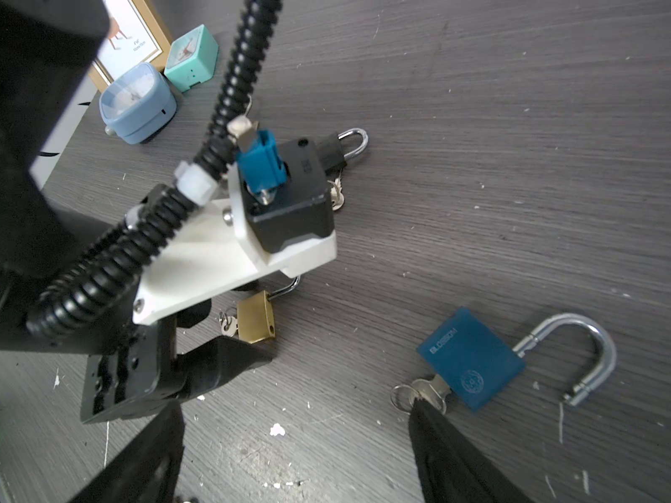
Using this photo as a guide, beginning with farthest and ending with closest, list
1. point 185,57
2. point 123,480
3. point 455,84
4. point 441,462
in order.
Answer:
1. point 185,57
2. point 455,84
3. point 441,462
4. point 123,480

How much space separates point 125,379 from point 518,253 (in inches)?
8.36

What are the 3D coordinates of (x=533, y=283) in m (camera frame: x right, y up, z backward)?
(0.107, -0.017, -0.171)

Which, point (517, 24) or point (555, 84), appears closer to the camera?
point (555, 84)

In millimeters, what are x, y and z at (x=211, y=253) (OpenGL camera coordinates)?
(-51, -1, -109)

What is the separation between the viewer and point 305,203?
0.095 metres

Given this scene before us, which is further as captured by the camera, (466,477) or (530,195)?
(530,195)

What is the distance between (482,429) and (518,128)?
17.5 centimetres

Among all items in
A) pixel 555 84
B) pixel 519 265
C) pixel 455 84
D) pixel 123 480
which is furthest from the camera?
pixel 455 84

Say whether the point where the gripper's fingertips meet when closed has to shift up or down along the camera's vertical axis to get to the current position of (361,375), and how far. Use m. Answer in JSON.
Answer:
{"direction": "down", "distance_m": 0.022}

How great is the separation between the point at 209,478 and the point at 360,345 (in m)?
0.139

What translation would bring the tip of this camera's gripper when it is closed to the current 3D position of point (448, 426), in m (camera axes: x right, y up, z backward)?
(0.044, 0.006, 0.011)

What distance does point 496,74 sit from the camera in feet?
0.732

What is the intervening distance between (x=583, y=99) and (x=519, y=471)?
0.204 metres

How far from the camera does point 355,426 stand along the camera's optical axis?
172mm

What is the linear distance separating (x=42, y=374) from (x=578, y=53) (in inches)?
22.05

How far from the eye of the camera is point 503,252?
0.181 meters

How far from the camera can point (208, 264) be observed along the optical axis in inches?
4.26

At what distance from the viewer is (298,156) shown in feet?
0.344

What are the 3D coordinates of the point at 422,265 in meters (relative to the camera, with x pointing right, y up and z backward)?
(0.055, -0.009, -0.193)

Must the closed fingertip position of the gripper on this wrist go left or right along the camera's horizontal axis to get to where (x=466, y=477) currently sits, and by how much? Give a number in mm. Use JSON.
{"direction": "right", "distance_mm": 43}

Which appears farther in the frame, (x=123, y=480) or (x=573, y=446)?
(x=573, y=446)

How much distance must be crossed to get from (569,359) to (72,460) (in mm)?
388

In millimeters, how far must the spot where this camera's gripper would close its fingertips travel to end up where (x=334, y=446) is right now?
100

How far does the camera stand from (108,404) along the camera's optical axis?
0.360 feet

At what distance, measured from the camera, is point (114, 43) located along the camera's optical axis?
0.378 meters

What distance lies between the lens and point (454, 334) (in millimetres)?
161
